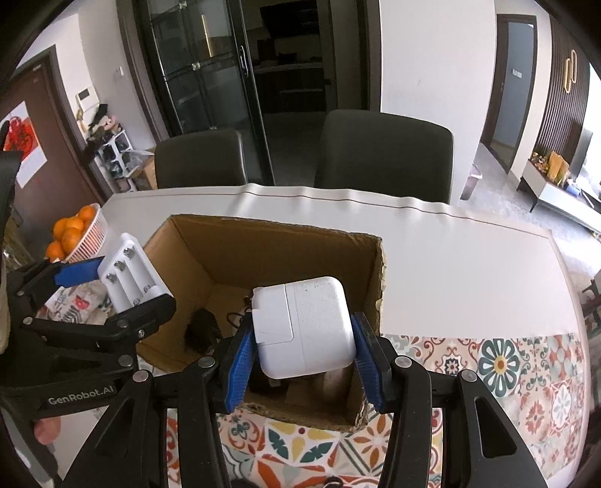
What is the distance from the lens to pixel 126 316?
93 mm

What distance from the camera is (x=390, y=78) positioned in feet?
2.68

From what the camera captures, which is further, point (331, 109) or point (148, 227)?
point (331, 109)

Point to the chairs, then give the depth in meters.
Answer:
(383, 154), 0.548 meters

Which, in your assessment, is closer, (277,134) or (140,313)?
(140,313)

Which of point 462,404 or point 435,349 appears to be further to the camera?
point 435,349

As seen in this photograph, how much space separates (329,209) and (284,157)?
5.891ft

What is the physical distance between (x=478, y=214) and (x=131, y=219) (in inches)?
35.21

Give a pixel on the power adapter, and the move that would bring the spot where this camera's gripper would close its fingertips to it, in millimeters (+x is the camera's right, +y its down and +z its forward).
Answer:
(304, 328), offset (-1, -6, -32)

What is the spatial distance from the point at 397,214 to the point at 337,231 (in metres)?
0.28

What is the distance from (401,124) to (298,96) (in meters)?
2.75

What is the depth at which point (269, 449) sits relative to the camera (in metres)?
0.20

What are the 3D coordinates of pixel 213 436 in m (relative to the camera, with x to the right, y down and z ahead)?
(-0.023, 0.046, 0.043)

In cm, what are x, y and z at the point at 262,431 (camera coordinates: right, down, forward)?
(-5.0, 21.0, 22.0)

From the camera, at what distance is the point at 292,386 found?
0.25m

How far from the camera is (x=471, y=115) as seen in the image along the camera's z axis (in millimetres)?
812

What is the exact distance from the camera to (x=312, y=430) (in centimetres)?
21.9

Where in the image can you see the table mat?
(518, 371)

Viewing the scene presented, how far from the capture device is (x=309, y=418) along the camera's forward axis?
0.372ft

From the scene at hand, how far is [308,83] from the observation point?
2.37m
